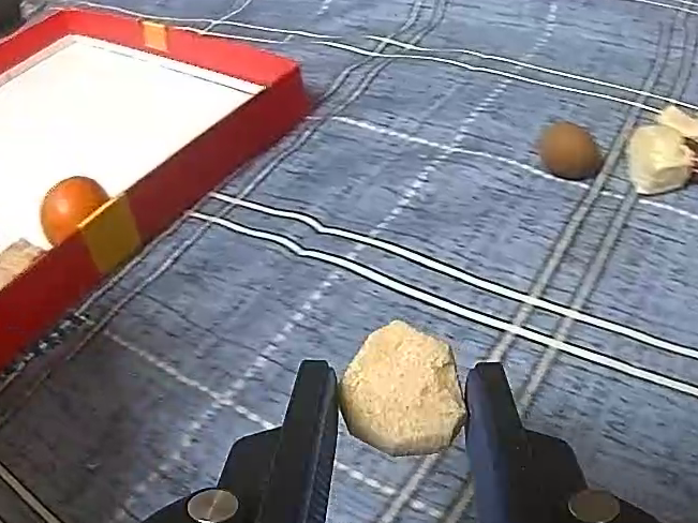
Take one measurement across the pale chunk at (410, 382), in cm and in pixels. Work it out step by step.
Real size ≈ 2.3 cm
Edge pixels: (377, 449), (433, 337)
Size in pixels = √((433 − 377)² + (449 − 337)²) = 125 px
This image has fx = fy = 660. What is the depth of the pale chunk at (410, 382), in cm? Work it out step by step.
Distance = focal length × real size ÷ size in pixels = 660 × 2.3 ÷ 125 = 12.1 cm
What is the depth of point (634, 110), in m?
0.306
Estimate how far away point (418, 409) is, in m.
0.112
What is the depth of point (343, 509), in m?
0.174
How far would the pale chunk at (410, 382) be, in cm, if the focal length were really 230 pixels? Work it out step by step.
Distance = focal length × real size ÷ size in pixels = 230 × 2.3 ÷ 125 = 4.2 cm
